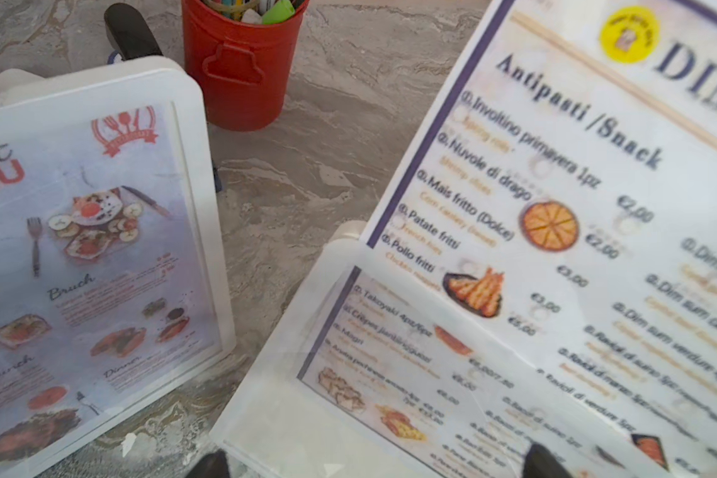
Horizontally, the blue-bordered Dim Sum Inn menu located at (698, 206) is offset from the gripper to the right.
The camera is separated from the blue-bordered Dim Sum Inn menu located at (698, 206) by 110 mm.
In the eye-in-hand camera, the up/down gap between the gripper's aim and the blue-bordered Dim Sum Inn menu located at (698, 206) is 42 mm up.
